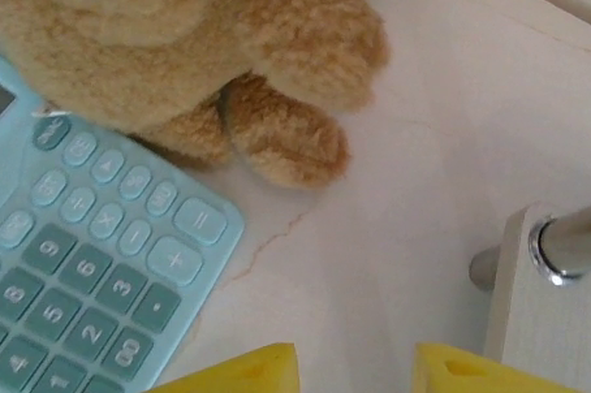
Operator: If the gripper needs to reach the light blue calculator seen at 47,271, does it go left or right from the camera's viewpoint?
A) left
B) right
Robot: A
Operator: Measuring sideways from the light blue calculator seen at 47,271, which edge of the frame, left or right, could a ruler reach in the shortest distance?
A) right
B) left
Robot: B
